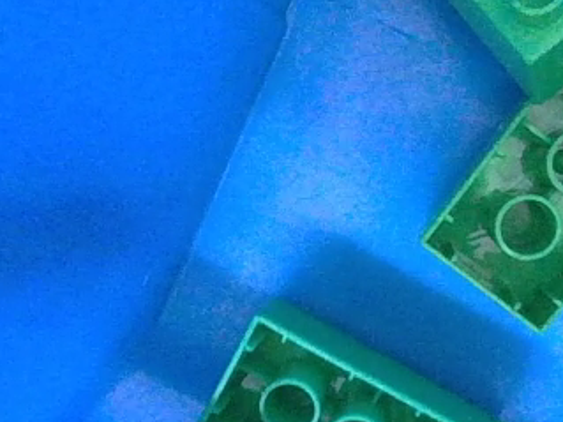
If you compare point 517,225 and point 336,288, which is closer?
point 517,225

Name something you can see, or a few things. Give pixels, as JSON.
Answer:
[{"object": "bright blue plastic tray", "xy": [20, 173]}]

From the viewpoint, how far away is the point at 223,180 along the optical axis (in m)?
0.166

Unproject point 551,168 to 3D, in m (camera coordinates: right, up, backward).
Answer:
(0.053, 0.008, -0.133)

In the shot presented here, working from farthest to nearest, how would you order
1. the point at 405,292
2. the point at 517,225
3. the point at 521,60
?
the point at 405,292 → the point at 517,225 → the point at 521,60

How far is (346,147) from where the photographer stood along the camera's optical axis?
0.159 meters

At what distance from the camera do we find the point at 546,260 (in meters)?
0.141

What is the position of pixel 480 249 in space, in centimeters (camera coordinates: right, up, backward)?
(4.3, -0.8, -14.5)

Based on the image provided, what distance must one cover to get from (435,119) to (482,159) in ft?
0.084

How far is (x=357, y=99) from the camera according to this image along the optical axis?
158mm

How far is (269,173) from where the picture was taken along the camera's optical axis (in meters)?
0.163

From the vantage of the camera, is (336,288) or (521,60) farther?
(336,288)

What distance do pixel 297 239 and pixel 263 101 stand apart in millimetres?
32

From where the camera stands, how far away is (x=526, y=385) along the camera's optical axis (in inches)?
6.14

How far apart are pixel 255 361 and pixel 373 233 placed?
1.57 inches

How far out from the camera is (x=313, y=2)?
0.158 meters

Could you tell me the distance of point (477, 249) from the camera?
0.145 m

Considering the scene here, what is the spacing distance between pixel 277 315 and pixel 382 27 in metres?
0.067
